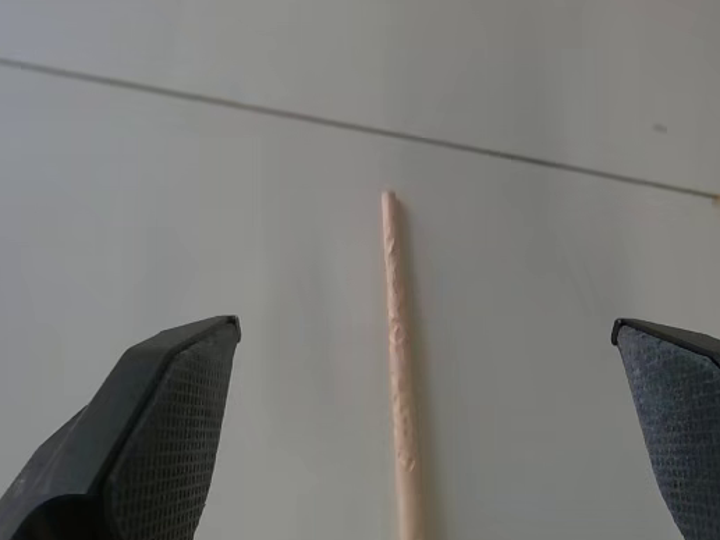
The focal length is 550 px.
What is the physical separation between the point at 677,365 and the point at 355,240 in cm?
11.5

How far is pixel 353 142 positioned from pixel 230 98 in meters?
0.04

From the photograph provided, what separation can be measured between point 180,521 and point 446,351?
0.370 ft

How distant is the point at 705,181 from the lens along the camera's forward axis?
0.20 m

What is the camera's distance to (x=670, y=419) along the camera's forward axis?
0.273ft

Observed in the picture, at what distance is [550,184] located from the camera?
0.19 m

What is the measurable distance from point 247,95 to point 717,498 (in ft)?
0.58

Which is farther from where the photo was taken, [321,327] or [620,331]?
[321,327]

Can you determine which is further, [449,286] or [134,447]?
[449,286]

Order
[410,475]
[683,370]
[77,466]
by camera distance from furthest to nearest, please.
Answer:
[410,475], [683,370], [77,466]

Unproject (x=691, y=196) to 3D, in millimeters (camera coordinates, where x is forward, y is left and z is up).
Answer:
(196, -120, 27)

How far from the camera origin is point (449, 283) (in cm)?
18.0

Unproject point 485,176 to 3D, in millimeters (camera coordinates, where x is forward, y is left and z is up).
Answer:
(192, -44, 33)

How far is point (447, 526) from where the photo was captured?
0.15 m

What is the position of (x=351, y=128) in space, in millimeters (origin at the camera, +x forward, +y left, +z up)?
(194, 3, 49)

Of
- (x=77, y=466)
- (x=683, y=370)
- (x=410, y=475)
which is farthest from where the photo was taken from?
(x=410, y=475)

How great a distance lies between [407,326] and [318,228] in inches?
1.70

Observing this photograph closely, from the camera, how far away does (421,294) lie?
17.7 centimetres

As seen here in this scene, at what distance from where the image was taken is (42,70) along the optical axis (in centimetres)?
19.3

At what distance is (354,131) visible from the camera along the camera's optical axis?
7.64 inches

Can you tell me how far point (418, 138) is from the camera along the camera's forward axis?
0.639 feet

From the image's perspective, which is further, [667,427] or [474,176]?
[474,176]

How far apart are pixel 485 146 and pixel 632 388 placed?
0.12 meters
